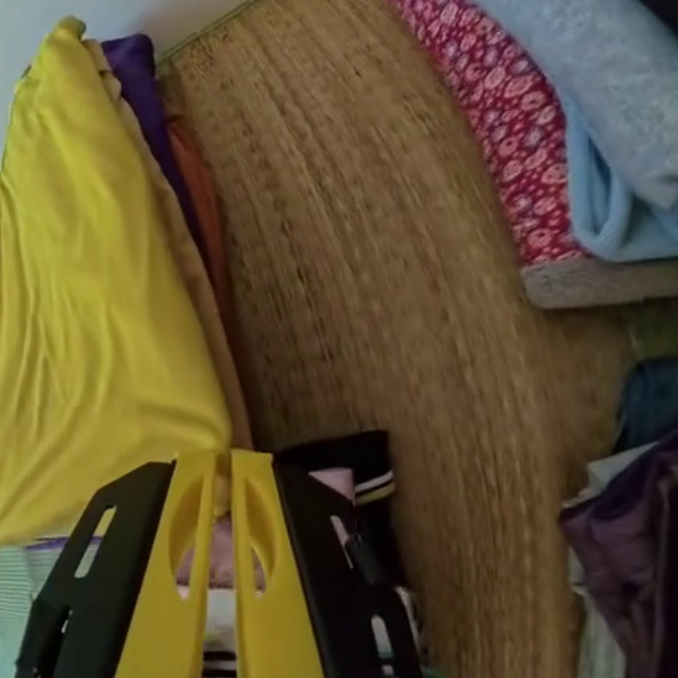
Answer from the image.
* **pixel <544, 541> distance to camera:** 338 millimeters
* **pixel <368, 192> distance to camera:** 424 millimeters
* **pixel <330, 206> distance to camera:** 433 millimeters
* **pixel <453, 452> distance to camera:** 371 millimeters
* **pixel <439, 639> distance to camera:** 342 millimeters
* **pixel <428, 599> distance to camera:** 352 millimeters
